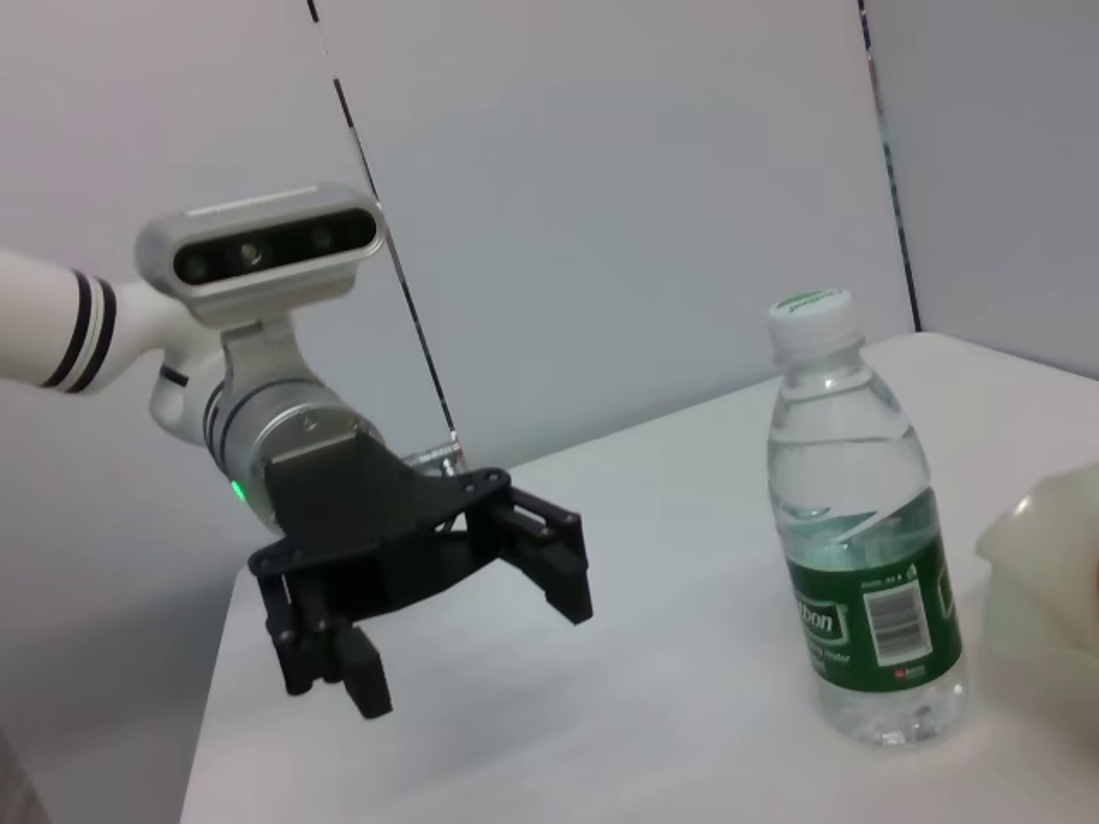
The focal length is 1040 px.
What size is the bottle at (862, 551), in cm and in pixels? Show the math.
Physical size ≈ 18.3 cm
Endpoints: (811, 293), (901, 744)
Apparent size = √((901 − 811)² + (744 − 293)²) = 460 px
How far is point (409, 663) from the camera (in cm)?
58.7
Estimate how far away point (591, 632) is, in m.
0.562
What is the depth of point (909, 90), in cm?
77.8
